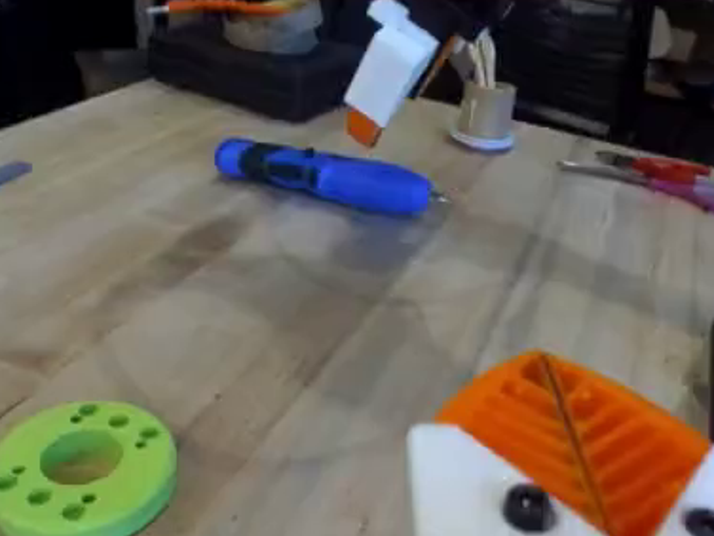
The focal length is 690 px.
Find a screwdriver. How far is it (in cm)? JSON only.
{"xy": [375, 187], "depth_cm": 61.7}
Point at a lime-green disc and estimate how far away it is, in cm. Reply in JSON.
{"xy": [80, 468], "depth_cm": 35.6}
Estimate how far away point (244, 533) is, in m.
0.340
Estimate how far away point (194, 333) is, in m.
0.465
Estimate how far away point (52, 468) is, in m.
0.346
